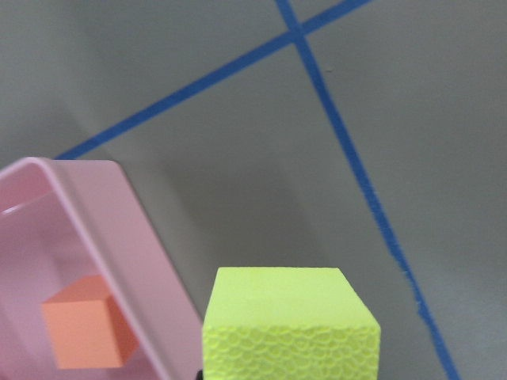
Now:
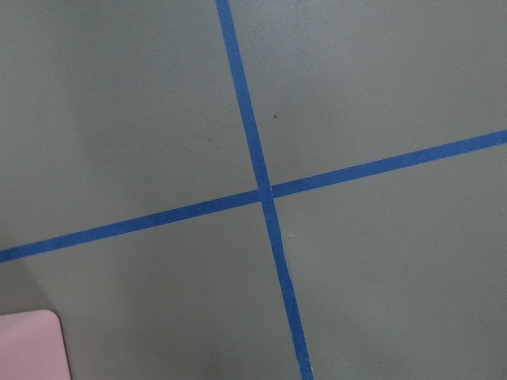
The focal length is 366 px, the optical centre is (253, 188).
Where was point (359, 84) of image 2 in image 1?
out of view
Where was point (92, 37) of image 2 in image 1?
out of view
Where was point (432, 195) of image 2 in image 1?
out of view
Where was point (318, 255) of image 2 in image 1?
[357, 80]
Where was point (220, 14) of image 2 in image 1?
out of view
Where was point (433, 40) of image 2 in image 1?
out of view
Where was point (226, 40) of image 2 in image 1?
out of view
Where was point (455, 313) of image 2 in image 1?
out of view
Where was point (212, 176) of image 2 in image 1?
[244, 30]
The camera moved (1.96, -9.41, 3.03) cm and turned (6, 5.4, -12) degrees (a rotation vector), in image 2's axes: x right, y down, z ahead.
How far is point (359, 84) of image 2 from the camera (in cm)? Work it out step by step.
Match in image 1: out of view, so can't triangulate
Depth ≈ 28.0 cm
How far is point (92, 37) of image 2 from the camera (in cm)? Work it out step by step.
Match in image 1: out of view, so can't triangulate
Depth ≈ 29.0 cm
